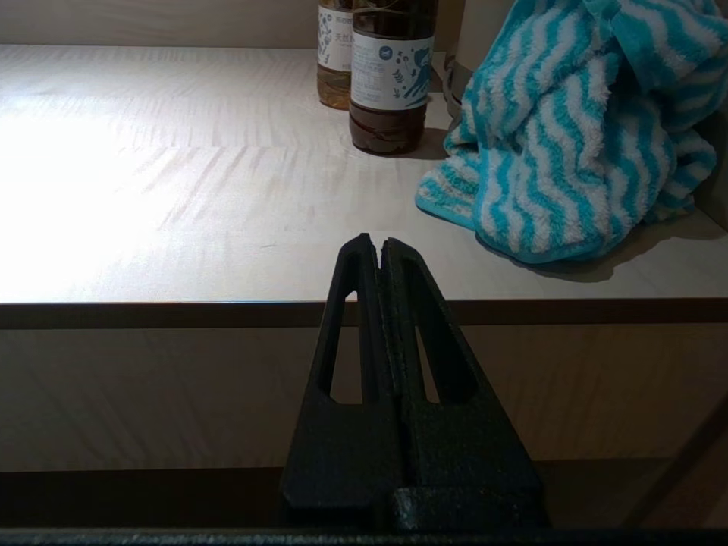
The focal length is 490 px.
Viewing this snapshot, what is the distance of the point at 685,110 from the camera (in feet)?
1.028

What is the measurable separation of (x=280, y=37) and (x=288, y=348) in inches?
20.78

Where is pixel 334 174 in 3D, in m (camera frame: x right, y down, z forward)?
(-0.024, -0.078, 0.388)

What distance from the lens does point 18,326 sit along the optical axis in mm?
260

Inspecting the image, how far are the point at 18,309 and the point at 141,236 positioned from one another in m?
0.081

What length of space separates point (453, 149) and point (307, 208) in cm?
13.5

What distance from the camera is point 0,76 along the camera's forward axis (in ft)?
1.769

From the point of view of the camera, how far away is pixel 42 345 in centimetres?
26.8

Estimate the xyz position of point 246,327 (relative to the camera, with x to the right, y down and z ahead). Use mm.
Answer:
(-67, 31, 274)

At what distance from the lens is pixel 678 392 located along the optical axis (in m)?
0.338

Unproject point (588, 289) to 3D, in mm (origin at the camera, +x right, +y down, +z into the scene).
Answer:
(131, 10, 292)

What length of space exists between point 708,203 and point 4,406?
1.642 feet

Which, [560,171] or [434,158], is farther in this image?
[434,158]

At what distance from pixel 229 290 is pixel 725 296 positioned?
28.8cm

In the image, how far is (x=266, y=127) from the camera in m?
0.456

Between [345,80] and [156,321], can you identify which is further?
[345,80]

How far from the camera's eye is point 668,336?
0.303 m

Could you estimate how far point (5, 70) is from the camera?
0.559 meters

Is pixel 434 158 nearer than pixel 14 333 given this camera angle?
No

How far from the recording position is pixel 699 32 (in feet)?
0.892

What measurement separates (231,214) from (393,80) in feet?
0.532
